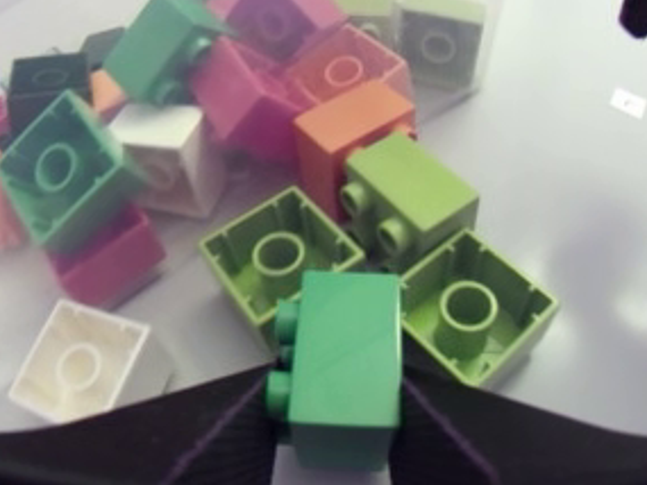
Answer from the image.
| depth at pixel (x=325, y=87) | 149 millimeters |
| depth at pixel (x=516, y=148) | 174 millimeters |
| depth at pixel (x=629, y=270) | 137 millimeters |
| depth at pixel (x=475, y=341) | 110 millimeters |
| depth at pixel (x=289, y=345) | 100 millimeters |
| depth at pixel (x=591, y=46) | 213 millimeters |
| sensor-to-pixel (x=500, y=404) distance | 70 millimeters |
